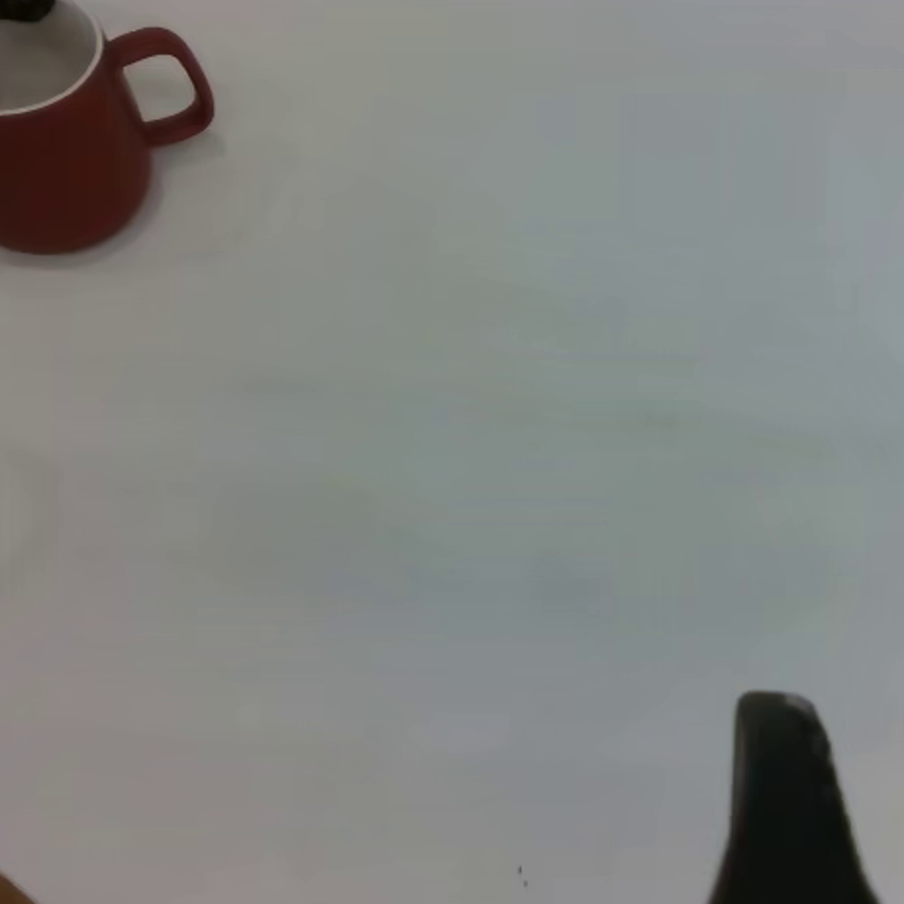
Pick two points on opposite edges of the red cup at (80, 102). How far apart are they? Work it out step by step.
True size ≈ 10.2 cm
Endpoints: (80, 10), (80, 248)
Size in the image = 248 − 10 = 238 px
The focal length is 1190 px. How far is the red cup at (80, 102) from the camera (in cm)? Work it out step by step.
Depth = focal length × true size ÷ size in the image = 1190 × 10.2 ÷ 238 = 51.0 cm
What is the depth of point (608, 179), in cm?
60.4
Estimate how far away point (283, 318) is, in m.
0.55
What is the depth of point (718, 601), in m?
0.50
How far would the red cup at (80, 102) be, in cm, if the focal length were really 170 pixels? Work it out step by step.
Depth = focal length × true size ÷ size in the image = 170 × 10.2 ÷ 238 = 7.3 cm
